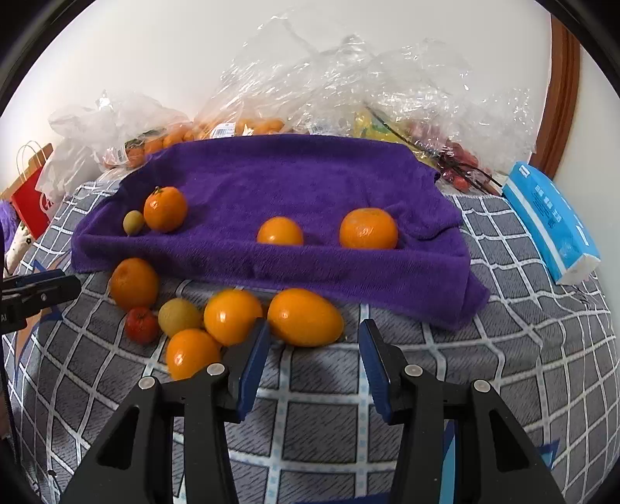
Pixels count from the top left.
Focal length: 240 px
**If image x increased to the left instead, would the x of the small red fruit located at 140,324 minus the x of the oval orange fruit located at 364,228 be positive or negative?**
positive

**If the camera were pointing due south, would the small red fruit located at 140,324 be east or west of the yellow fruit located at 300,317?**
east

**When a scanner sweeps this picture from top to bottom, does it reach the oval orange fruit located at 364,228 later than the yellow fruit located at 300,317?**
no

